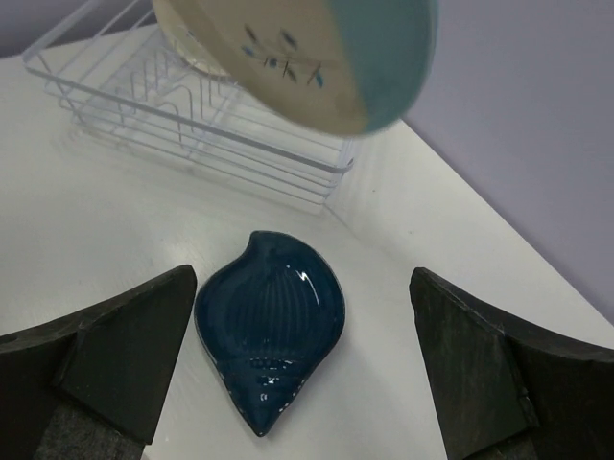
The estimated depth of the surface at (128, 139) from the camera is 52.6 cm.
Seen from the camera, the leaf plate near (271, 327) lies at a depth of 40.1 cm.
In the depth comparison of the surface at (297, 88) and the rack near (193, 126), the closer one is the surface at (297, 88).
